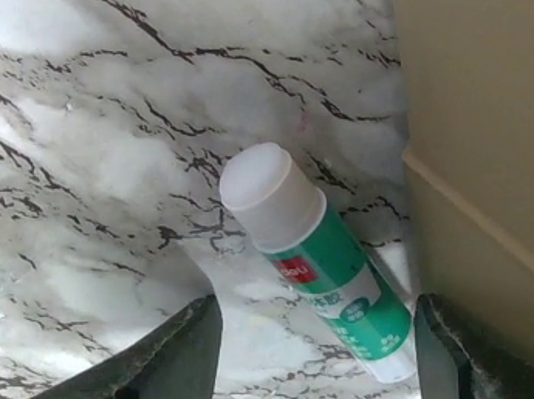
### Looking at the image, how far left or right of the fingertips is the white cap at 265,190? Answer in m.
0.01 left

### Say the depth of the white cap at 265,190. Answer in m. Just the number.
0.13

### How far is the green glue stick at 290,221 from my fingertips? Answer in m. Just the number.
0.03

